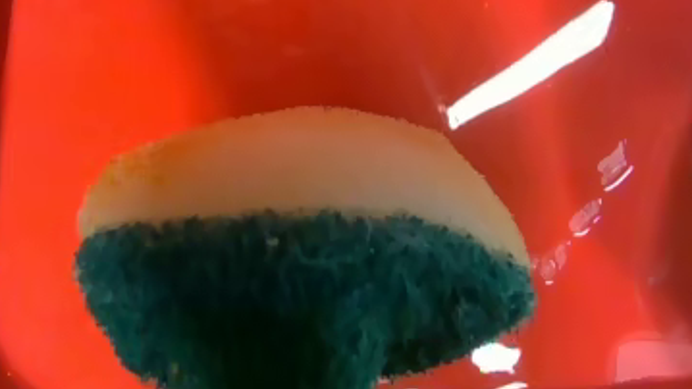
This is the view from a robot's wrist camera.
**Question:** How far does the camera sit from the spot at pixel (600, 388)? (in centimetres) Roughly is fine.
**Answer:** Roughly 23 cm.

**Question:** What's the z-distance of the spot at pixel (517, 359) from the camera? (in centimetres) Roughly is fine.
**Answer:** It's about 21 cm away.

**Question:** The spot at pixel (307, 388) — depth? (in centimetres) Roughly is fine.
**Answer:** Close to 7 cm.

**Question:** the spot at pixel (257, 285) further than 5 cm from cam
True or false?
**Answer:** true

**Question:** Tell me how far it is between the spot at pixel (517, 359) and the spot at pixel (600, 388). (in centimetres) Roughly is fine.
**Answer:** Roughly 4 cm in a straight line.

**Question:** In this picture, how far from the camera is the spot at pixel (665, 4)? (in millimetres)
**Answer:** Somewhere near 179 mm.

